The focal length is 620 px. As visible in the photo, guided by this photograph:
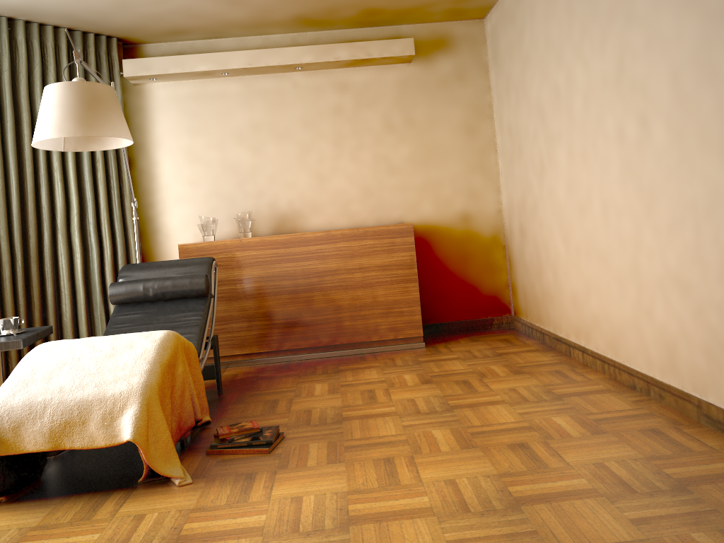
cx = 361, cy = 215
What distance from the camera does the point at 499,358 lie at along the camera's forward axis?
3.92m

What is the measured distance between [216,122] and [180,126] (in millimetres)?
280

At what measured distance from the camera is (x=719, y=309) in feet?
7.50

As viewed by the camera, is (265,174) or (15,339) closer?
(15,339)

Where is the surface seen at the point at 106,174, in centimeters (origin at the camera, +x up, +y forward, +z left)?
(29, 455, 186)

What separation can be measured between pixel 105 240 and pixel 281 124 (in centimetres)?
155

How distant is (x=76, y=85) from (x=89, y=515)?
182cm

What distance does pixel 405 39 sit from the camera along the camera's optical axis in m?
4.73

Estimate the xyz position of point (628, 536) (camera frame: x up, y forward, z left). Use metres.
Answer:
(-0.86, 1.66, -0.71)

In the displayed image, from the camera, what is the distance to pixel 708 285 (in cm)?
234

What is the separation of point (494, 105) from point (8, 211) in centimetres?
356

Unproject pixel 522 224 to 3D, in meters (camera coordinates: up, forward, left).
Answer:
(-0.07, 4.52, -1.16)

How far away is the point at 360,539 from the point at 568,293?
2.37 m

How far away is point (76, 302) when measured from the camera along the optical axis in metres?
4.33

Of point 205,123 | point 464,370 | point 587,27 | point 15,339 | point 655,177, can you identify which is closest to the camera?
point 655,177

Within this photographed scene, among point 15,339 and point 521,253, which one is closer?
point 15,339

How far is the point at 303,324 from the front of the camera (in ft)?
14.5

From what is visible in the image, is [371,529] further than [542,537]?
Yes

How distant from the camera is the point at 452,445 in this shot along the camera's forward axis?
2.46 metres

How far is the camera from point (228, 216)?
4860 mm

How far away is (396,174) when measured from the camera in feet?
16.2

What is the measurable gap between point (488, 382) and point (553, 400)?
48cm

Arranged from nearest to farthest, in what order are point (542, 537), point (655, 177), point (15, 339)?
1. point (542, 537)
2. point (655, 177)
3. point (15, 339)
